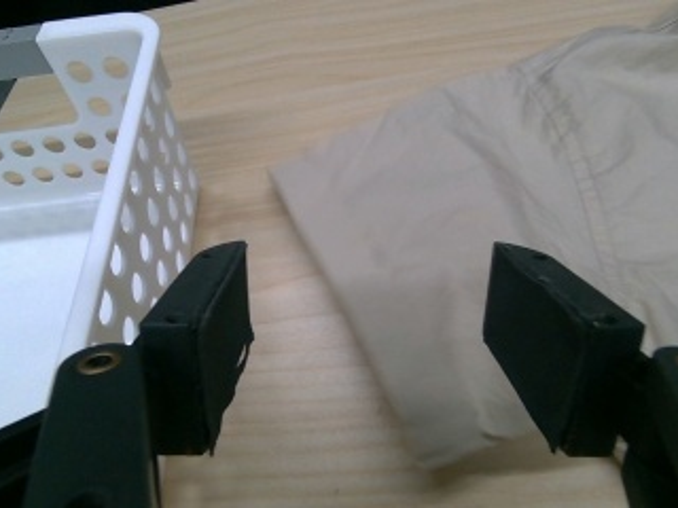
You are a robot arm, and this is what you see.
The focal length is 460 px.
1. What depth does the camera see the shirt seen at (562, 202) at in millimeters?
179 millimeters.
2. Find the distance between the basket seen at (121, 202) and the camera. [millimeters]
118 millimeters.
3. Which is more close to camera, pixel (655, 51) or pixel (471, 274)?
Pixel (471, 274).
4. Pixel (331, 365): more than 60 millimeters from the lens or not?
Yep.
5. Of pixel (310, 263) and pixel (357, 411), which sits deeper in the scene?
Pixel (310, 263).
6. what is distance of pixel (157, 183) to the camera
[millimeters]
161 millimeters.
